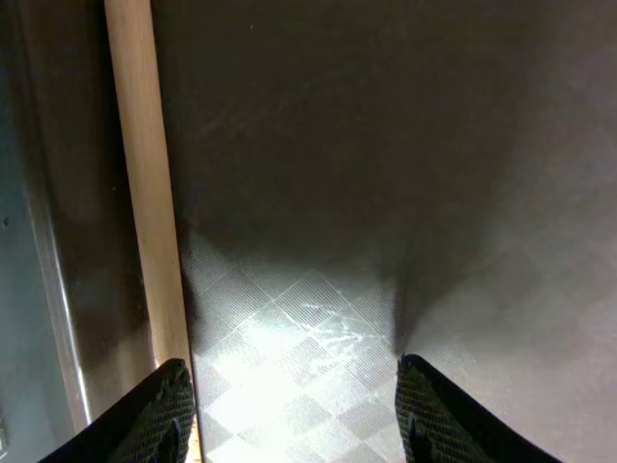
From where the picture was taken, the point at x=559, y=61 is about 0.080 m away.
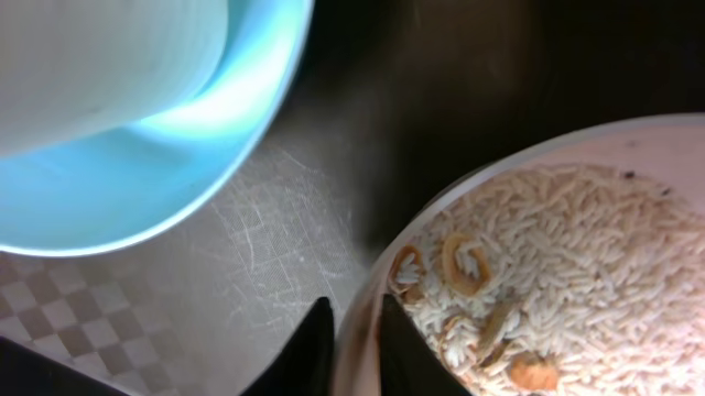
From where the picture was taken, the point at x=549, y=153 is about 0.099 m away.
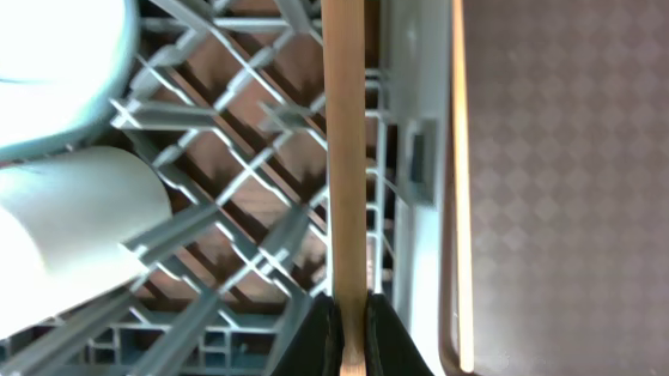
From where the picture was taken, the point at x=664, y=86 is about 0.214 m away.
